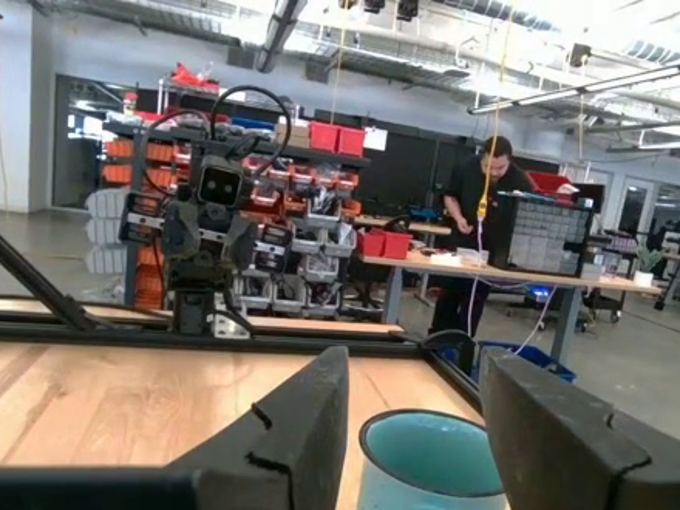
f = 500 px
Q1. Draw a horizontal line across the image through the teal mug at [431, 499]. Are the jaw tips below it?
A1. No.

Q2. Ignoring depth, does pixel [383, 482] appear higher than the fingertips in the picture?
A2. No.

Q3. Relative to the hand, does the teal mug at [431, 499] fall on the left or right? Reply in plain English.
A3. Right, as far as I can tell.

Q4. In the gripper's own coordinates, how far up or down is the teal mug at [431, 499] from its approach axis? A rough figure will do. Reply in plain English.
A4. Nudge it 17 cm down.

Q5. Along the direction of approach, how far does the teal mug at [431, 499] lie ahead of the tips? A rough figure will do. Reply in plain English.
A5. Approximately 13 cm.

